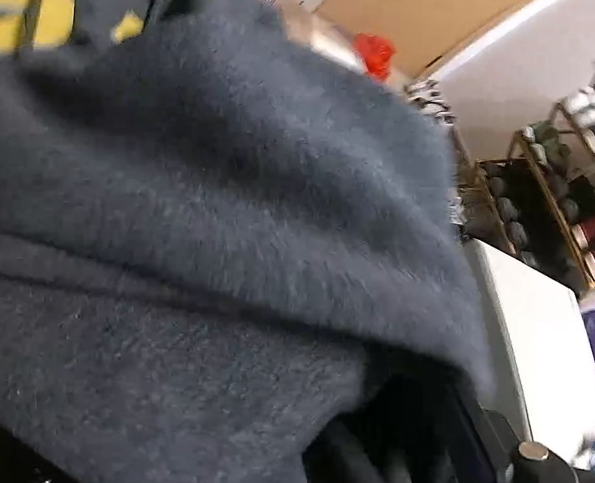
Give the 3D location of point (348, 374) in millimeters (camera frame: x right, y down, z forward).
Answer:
(11, 28, 81)

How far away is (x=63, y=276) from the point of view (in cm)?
6.6

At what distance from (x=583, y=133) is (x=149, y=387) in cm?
128.5

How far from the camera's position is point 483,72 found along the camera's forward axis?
5.364 feet

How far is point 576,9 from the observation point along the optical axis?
4.173 ft

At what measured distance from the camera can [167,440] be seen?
62mm

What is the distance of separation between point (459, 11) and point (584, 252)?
4.338 ft

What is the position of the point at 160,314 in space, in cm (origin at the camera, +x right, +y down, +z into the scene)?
(-2.6, 1.3, 7.1)

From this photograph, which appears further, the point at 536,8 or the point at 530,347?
the point at 536,8

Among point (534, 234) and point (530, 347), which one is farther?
point (534, 234)

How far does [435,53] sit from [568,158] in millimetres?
1037

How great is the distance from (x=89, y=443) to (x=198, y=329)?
0.098 ft

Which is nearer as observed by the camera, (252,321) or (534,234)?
(252,321)

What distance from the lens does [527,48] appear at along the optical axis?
1.459m

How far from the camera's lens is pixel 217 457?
6.5 cm

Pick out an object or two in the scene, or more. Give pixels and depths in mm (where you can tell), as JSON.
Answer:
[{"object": "dark grey-blue sweatshirt", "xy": [162, 199]}, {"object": "white cabinet", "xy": [540, 340], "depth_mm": 322}]

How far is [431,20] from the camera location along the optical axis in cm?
162.7

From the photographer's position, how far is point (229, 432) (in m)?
0.068
